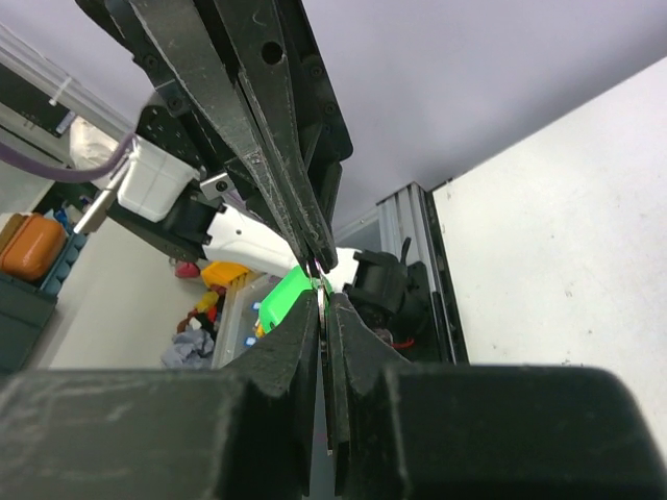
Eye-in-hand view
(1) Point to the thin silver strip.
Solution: <321, 299>
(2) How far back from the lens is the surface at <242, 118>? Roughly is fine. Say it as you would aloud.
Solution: Fifteen centimetres
